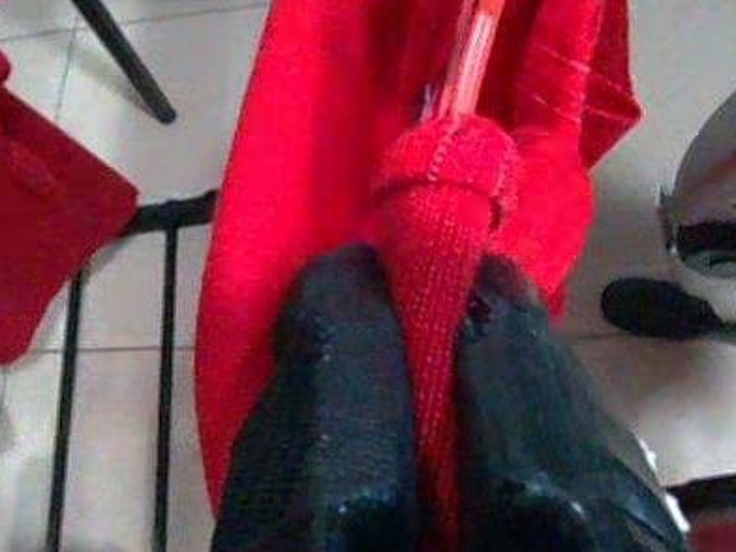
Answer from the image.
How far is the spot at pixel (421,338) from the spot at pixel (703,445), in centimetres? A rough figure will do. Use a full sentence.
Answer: A straight line from the spot at pixel (421,338) to the spot at pixel (703,445) would be 83 centimetres long.
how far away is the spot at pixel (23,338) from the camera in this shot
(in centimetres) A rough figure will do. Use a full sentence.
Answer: In this image, the depth of the spot at pixel (23,338) is roughly 81 centimetres.
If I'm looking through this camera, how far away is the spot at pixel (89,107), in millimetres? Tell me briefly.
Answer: The spot at pixel (89,107) sits 1082 millimetres from the camera.
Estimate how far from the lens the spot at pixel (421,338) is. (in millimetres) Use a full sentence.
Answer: From the lens, the spot at pixel (421,338) is about 71 millimetres away.
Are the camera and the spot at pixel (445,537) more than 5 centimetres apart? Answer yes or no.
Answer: yes
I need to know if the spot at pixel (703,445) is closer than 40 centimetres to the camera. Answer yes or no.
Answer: no
